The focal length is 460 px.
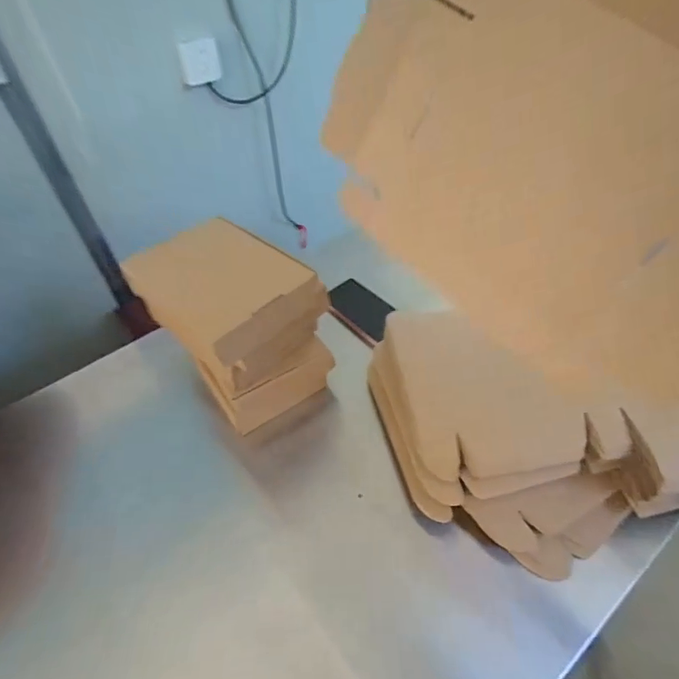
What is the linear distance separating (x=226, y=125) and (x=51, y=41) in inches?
17.18

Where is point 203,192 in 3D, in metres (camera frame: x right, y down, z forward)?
(-0.395, -0.426, 1.322)

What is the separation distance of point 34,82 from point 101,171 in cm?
21.6

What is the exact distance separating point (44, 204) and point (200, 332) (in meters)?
0.822

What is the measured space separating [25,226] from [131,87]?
41.3 cm

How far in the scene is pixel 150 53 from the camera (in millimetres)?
1043

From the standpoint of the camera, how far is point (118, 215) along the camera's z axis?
119.5cm

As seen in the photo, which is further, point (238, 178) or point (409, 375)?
point (238, 178)

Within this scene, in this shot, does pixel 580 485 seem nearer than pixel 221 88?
Yes

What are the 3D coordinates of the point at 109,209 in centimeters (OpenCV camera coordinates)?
(-58.9, -33.3, 116.8)

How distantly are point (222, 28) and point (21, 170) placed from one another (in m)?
0.581

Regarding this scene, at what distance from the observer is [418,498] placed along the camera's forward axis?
0.523 metres

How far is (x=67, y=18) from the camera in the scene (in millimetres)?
888

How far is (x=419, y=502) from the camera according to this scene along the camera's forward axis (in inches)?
20.55

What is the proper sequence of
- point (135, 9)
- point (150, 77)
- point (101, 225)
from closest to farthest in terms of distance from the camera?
point (135, 9)
point (150, 77)
point (101, 225)

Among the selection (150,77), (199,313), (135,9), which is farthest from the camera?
(150,77)

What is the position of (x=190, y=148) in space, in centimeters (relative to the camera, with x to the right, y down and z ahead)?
(-40.1, -51.5, 123.1)

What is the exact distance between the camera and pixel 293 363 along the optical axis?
585 mm

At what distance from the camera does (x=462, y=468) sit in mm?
498

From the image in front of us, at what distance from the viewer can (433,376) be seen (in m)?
0.519

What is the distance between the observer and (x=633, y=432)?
1.575ft

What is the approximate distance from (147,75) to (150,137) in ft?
0.452

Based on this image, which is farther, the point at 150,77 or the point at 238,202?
the point at 238,202
